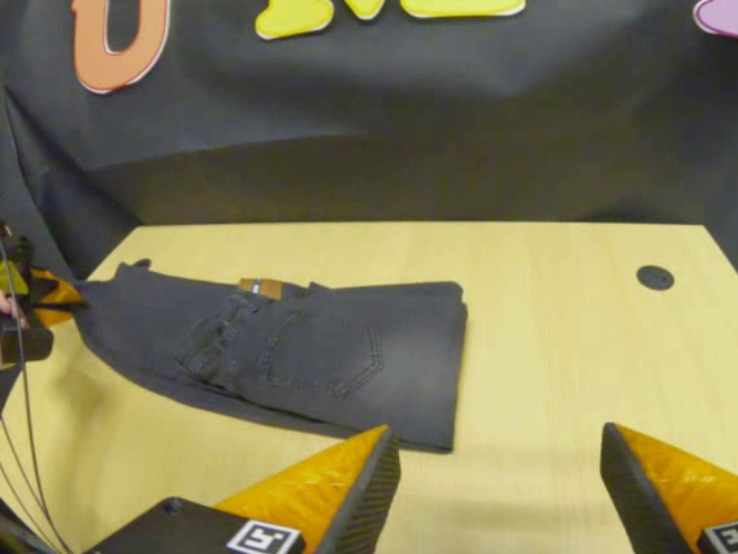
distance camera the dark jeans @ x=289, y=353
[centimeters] 44.2
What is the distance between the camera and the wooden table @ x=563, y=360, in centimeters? 40.3
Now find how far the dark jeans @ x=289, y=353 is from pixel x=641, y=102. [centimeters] 56.1
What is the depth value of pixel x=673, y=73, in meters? 0.370
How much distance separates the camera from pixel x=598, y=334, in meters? 0.420
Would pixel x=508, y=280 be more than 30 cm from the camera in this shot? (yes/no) yes
